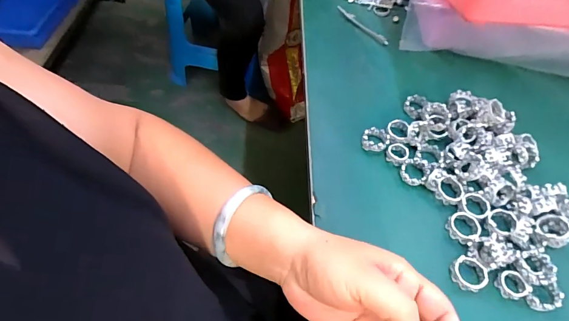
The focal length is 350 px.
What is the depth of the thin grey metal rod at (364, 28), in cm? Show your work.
Opposite edges: (337, 7), (388, 44)
Real size ≈ 9.1 cm
Size in pixels = √((388 - 337)² + (44 - 7)²) = 63 px
Distance = focal length · real size / size in pixels = 350 · 9.1 / 63 = 50.6 cm
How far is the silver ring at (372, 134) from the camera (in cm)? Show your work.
Opposite edges: (361, 139), (389, 139)
Real size ≈ 3.2 cm
Size in pixels = 389 - 361 = 28 px
Distance = focal length · real size / size in pixels = 350 · 3.2 / 28 = 40.0 cm
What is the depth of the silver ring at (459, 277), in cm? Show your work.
Opposite edges: (454, 260), (483, 287)
Real size ≈ 3.4 cm
Size in pixels = √((483 - 454)² + (287 - 260)²) = 40 px
Distance = focal length · real size / size in pixels = 350 · 3.4 / 40 = 29.8 cm
